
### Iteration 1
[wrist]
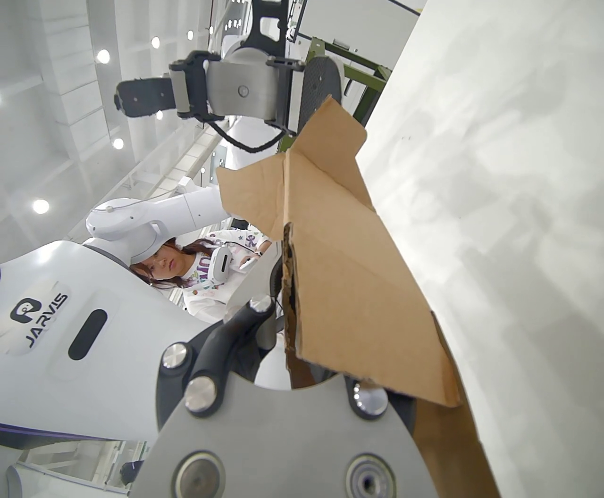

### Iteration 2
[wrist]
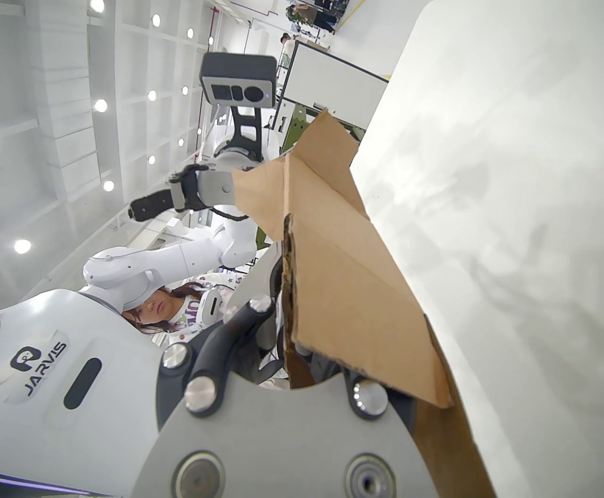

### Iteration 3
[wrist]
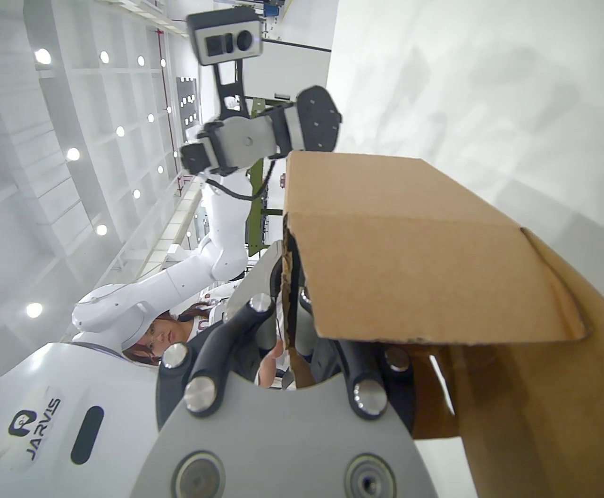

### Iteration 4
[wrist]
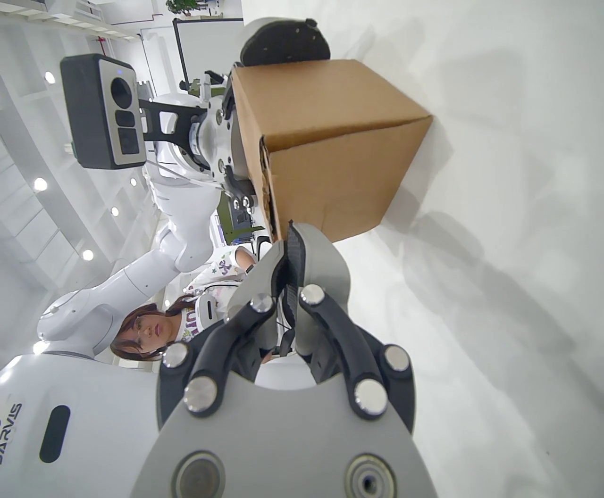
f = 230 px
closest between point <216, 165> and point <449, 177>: Point <449, 177>.
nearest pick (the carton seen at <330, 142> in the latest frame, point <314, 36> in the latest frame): The carton seen at <330, 142> in the latest frame.
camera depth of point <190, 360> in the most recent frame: 6.6 cm.
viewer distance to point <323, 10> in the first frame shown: 112.5 cm.
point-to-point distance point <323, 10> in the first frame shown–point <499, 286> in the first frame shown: 155.2 cm.
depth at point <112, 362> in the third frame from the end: 32.2 cm.
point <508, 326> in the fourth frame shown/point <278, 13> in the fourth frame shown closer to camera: Point <508, 326> in the fourth frame shown.
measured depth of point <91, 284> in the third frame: 410.4 cm.
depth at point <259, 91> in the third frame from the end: 20.1 cm.
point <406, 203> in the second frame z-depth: 34.6 cm.
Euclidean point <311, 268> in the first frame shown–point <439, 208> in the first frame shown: 26.4 cm.
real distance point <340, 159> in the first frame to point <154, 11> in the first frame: 610.4 cm.
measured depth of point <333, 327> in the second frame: 6.4 cm.
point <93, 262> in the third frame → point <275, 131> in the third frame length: 562.4 cm.
